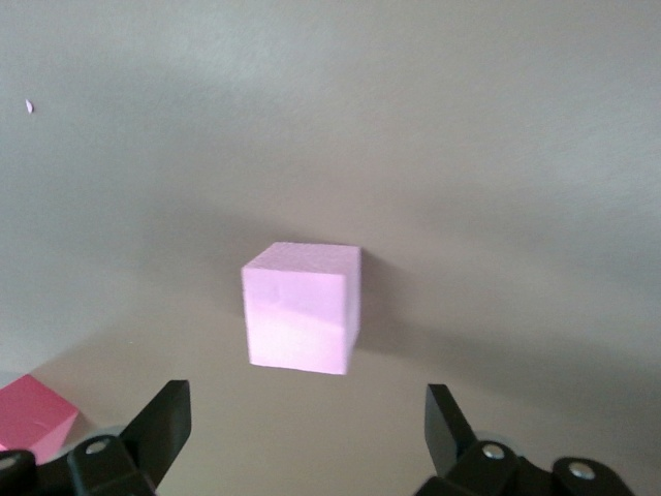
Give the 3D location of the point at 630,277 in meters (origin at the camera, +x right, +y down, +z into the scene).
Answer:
(0.182, 0.015, 0.243)

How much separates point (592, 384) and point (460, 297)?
4.21 inches

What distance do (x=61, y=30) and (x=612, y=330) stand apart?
415 mm

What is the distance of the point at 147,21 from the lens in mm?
256

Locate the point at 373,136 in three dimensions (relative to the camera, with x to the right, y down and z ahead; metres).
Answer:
(0.025, -0.072, 0.249)

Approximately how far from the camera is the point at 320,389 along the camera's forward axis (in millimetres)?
309

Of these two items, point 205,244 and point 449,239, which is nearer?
point 449,239

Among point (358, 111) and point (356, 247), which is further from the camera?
point (356, 247)

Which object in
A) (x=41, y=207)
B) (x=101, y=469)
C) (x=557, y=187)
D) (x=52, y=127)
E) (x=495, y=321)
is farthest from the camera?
(x=41, y=207)

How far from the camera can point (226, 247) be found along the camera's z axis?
29.1cm

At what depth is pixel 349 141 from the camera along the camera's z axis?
25.3cm

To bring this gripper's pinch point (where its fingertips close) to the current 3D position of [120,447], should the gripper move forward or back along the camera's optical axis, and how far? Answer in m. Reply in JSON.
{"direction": "back", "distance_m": 0.060}

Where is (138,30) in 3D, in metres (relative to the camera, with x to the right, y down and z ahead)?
(-0.127, -0.145, 0.259)

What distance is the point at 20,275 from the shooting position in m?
0.336

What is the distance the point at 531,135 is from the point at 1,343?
46.3 cm

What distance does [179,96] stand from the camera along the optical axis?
266 millimetres

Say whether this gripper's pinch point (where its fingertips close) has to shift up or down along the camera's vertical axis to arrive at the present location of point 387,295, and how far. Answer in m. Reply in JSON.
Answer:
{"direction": "up", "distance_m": 0.033}

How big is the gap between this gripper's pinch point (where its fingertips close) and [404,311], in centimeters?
13.0

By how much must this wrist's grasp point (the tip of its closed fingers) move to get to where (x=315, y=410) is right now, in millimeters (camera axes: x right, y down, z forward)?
(-4, 63, 151)

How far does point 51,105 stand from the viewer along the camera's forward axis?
28.6 cm

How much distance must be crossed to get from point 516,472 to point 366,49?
22.4 cm

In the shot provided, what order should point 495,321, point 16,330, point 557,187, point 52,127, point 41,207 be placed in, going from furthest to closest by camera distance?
point 16,330 > point 41,207 > point 52,127 > point 495,321 > point 557,187

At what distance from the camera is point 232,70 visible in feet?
0.836

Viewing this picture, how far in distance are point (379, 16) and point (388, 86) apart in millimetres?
39

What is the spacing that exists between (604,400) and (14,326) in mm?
475

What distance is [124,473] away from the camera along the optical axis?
0.293ft
